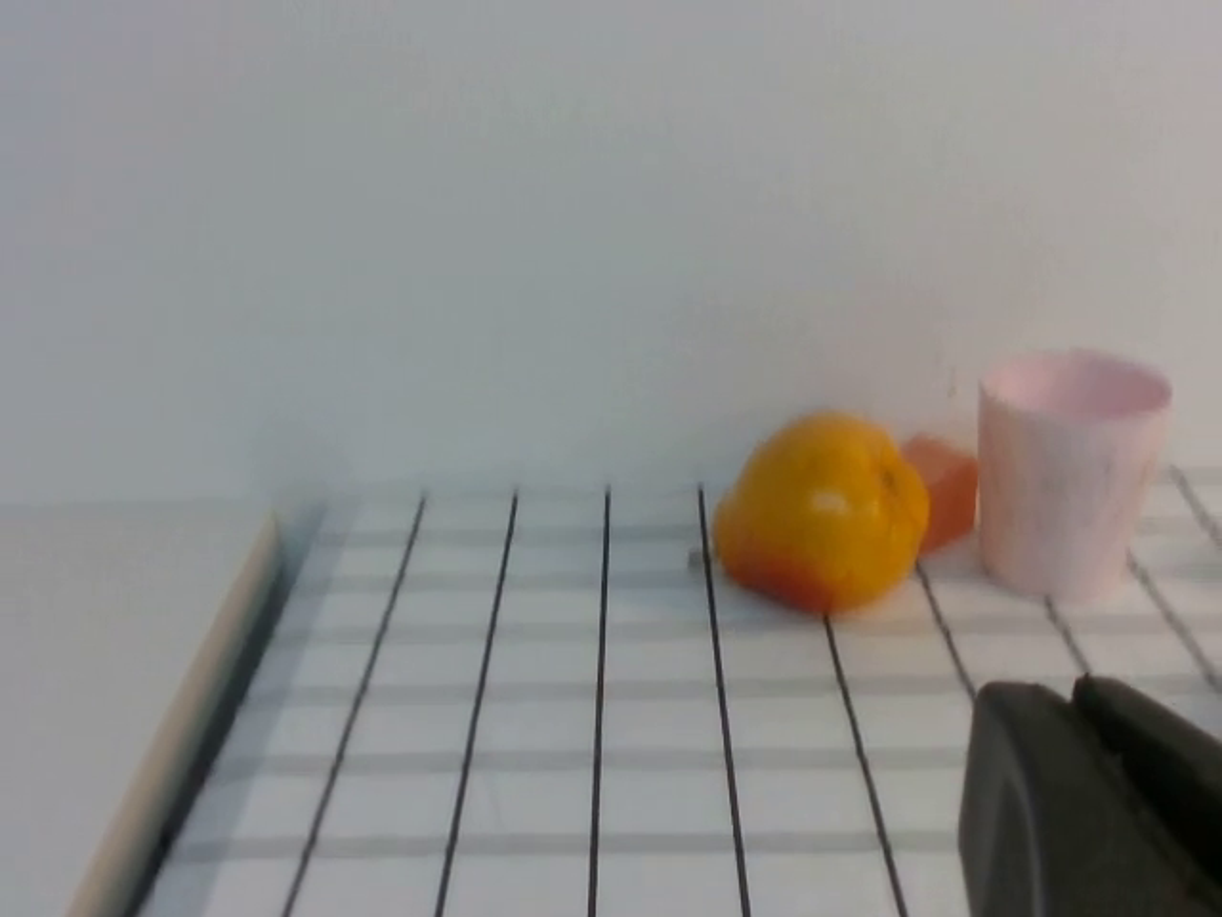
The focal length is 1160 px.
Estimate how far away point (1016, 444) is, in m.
0.49
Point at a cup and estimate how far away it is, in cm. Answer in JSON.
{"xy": [1070, 470], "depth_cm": 48.2}
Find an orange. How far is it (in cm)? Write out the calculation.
Location: (820, 511)
Edge pixels: (788, 603), (862, 419)
Apparent size = sqrt((862 - 788)^2 + (603 - 419)^2) = 198 px
True size ≈ 8.6 cm
Depth = focal length * true size / apparent size = 1160 * 8.6 / 198 = 50.4 cm
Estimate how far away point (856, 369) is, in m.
0.59
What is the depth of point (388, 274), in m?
0.56
